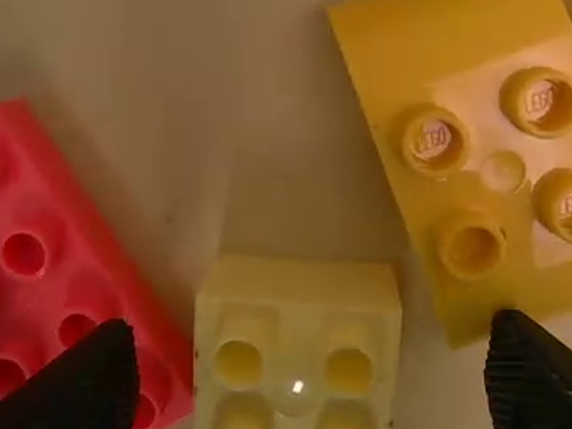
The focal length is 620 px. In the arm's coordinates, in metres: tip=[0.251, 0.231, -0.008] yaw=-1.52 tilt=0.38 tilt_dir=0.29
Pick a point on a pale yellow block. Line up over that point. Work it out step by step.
Pale yellow block: pixel (296, 373)
Spot straight below the gripper: (314, 346)
Gap right in the picture ≈ -0.003 m
Gap up in the picture ≈ -0.004 m
Picture right, in the arm's axes = (cos(yaw), sin(yaw)) = (cos(-1.52), sin(-1.52)) = (0.051, -0.999)
Picture up, in the arm's axes = (-sin(yaw), cos(yaw)) = (0.999, 0.051)
Move = gap right × picture right + gap up × picture up = -0.003 × (0.051, -0.999) + (-0.004) × (0.999, 0.051) = (-0.004, 0.003) m
New position = tip + move = (0.251, 0.231) + (-0.004, 0.003) = (0.247, 0.234) m
Length of the move = √((-0.004)² + 0.003²) = 0.005 m
Lined up before moving (within 0.02 m)? 0.005 < 0.02, so yes
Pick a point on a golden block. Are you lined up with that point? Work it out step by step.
Golden block: pixel (486, 137)
Spot straight below the gripper: (314, 346)
Gap right in the picture ≈ 0.026 m
Gap up in the picture ≈ 0.033 m
Picture right, in the arm's axes = (cos(yaw), sin(yaw)) = (cos(-1.52), sin(-1.52)) = (0.051, -0.999)
Picture up, in the arm's axes = (-sin(yaw), cos(yaw)) = (0.999, 0.051)
Move = gap right × picture right + gap up × picture up = 0.026 × (0.051, -0.999) + 0.033 × (0.999, 0.051) = (0.034, -0.024) m
New position = tip + move = (0.251, 0.231) + (0.034, -0.024) = (0.285, 0.207) m
Length of the move = √(0.034² + (-0.024)²) = 0.042 m
Lined up (within 0.02 m)? 0.042 ≥ 0.02, so no
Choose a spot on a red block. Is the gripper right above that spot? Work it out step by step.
Red block: pixel (30, 247)
Spot straight below the gripper: (314, 346)
Gap right in the picture ≈ -0.050 m
Gap up in the picture ≈ 0.013 m
Picture right, in the arm's axes = (cos(yaw), sin(yaw)) = (cos(-1.52), sin(-1.52)) = (0.051, -0.999)
Picture up, in the arm's axes = (-sin(yaw), cos(yaw)) = (0.999, 0.051)
Move = gap right × picture right + gap up × picture up = -0.050 × (0.051, -0.999) + 0.013 × (0.999, 0.051) = (0.010, 0.051) m
New position = tip + move = (0.251, 0.231) + (0.010, 0.051) = (0.261, 0.282) m
Length of the move = √(0.010² + 0.051²) = 0.052 m
Lined up (within 0.02 m)? 0.052 ≥ 0.02, so no
